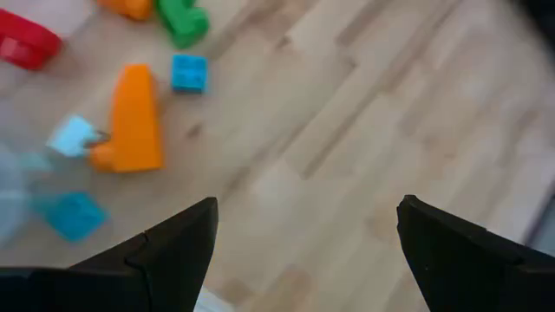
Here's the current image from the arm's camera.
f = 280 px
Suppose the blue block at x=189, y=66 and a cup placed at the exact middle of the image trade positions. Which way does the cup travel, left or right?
Left
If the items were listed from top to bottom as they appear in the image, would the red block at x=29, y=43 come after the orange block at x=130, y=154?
No
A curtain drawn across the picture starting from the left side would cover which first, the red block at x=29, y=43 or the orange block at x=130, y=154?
The red block
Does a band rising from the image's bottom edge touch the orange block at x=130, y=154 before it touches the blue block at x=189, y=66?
Yes
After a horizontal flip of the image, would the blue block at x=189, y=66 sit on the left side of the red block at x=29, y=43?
Yes
